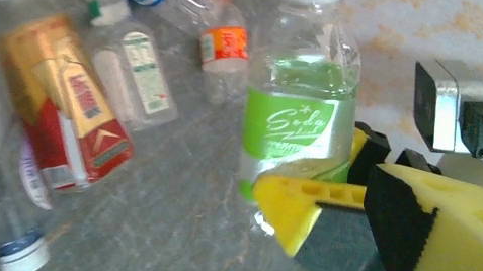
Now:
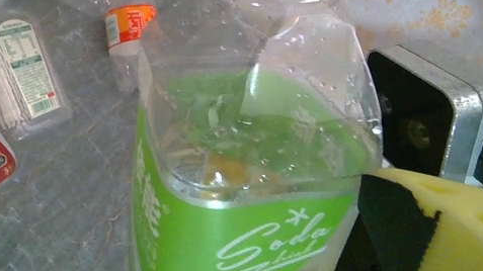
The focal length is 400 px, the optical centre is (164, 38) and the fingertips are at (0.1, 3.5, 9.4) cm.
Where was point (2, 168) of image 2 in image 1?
[125, 151]
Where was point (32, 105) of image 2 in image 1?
[147, 103]
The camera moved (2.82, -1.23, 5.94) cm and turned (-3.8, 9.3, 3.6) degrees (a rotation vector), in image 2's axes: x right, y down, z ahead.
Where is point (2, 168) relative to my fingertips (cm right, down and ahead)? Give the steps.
In image 1: (125, 151)
Lens distortion: small
With the camera's turn undone = (125, 151) rotated by (3.8, -9.3, -3.6) degrees = (66, 130)
Shift in x = 66 − 2 = 64 px
Pixels from centre = 66 − 164 = -98 px
Depth = (focal length × move right − pixels from centre × move ahead) / shift = (400 × 2.82 − (-98) × 5.94) / 64 = (1128 − (-582.12)) / 64 = 1710.12 / 64 = 26.7 cm
Right of the camera = (x − centre x) × depth / focal length = (2 − 164) × 26.7 / 400 = -10.8 cm
Down from the camera = (y − centre y) × depth / focal length = (168 − 38) × 26.7 / 400 = 8.7 cm
Offset = (right, down, depth) − fingertips = (-10.8, 8.7, 26.7) − (0.1, 3.5, 9.4) = (-10.9, 5.2, 17.3) cm
Between the fingers? no
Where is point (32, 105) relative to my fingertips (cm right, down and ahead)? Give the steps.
In image 1: (147, 103)
Lens distortion: small
With the camera's turn undone = (147, 103) rotated by (3.8, -9.3, -3.6) degrees = (85, 80)
Shift in x = 85 − 32 = 53 px
Pixels from centre = 85 − 164 = -79 px
Depth = (focal length × move right − pixels from centre × move ahead) / shift = (400 × 2.82 − (-79) × 5.94) / 53 = (1128 − (-469.26)) / 53 = 1597.26 / 53 = 30.1 cm
Right of the camera = (x − centre x) × depth / focal length = (32 − 164) × 30.1 / 400 = -9.9 cm
Down from the camera = (y − centre y) × depth / focal length = (105 − 38) × 30.1 / 400 = 5.0 cm
Offset = (right, down, depth) − fingertips = (-9.9, 5.0, 30.1) − (0.1, 3.5, 9.4) = (-10.0, 1.5, 20.7) cm
Between the fingers? no
